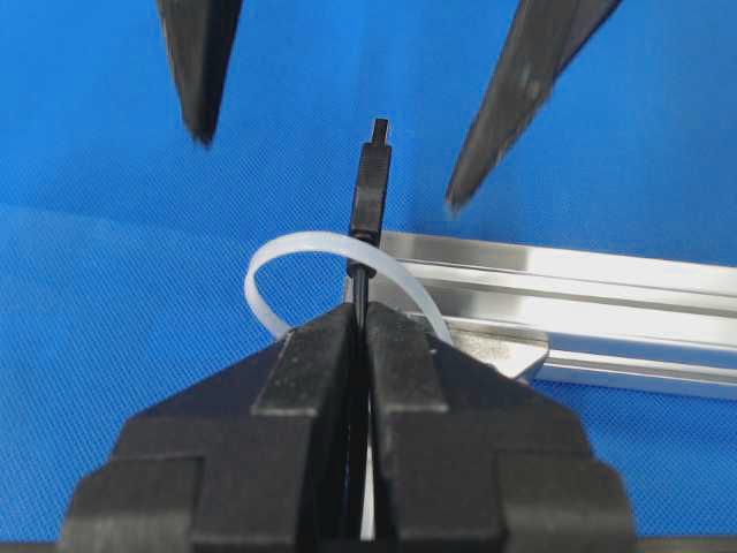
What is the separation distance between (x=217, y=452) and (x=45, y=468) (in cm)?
14.1

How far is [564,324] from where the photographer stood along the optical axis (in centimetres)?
19.1

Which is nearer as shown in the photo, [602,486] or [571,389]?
[602,486]

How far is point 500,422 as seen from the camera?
8.4 cm

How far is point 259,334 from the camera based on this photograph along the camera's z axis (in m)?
0.221

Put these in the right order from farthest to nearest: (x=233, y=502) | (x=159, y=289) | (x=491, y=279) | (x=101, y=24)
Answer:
(x=101, y=24) → (x=159, y=289) → (x=491, y=279) → (x=233, y=502)

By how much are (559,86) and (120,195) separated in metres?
0.165

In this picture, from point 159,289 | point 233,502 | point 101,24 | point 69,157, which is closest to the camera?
point 233,502

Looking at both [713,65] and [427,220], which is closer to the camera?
[427,220]

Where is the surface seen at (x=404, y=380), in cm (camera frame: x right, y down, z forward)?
(0.5, 1.3, 10.0)

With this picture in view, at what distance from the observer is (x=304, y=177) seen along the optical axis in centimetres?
25.6

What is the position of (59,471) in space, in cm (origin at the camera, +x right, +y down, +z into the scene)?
(-8.0, 4.9, 19.7)

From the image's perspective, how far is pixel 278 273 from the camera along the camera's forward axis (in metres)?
0.233

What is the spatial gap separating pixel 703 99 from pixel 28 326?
0.812 ft

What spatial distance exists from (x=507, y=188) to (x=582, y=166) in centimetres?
2.9

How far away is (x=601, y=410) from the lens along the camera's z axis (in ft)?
0.679

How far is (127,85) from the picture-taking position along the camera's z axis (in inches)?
11.06

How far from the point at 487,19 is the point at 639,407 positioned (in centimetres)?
17.5

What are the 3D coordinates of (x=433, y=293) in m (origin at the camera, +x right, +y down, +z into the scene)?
(0.018, 0.002, 0.196)

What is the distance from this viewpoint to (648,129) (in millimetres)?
270

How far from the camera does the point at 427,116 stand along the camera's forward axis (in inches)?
10.74

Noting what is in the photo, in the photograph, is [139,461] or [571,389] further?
[571,389]

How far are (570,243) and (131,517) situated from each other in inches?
7.72
